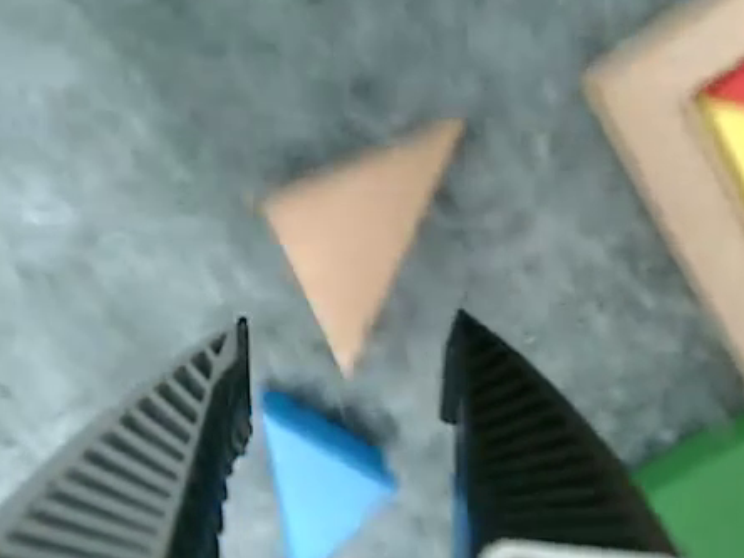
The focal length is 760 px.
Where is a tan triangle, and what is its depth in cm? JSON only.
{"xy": [359, 222], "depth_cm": 11.9}
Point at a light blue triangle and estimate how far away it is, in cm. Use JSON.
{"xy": [320, 476], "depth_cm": 14.3}
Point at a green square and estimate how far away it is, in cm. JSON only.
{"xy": [731, 501], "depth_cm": 14.7}
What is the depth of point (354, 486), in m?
0.14
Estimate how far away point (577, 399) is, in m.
0.15
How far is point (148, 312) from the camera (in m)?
0.14
